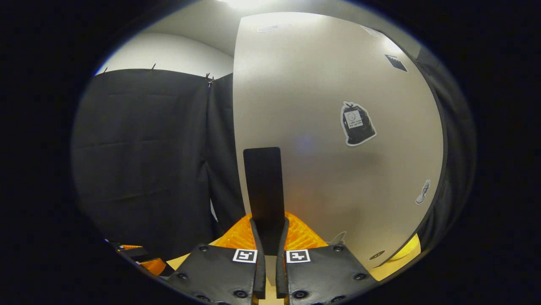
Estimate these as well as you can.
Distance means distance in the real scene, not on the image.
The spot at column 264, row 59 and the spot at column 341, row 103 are 12cm apart.
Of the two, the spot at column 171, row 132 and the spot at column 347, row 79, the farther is the spot at column 171, row 132.
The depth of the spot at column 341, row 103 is 13cm.
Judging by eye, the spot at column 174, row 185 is 53cm from the camera.
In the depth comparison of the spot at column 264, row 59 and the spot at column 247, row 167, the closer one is the spot at column 247, row 167.
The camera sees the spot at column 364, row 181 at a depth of 13cm.
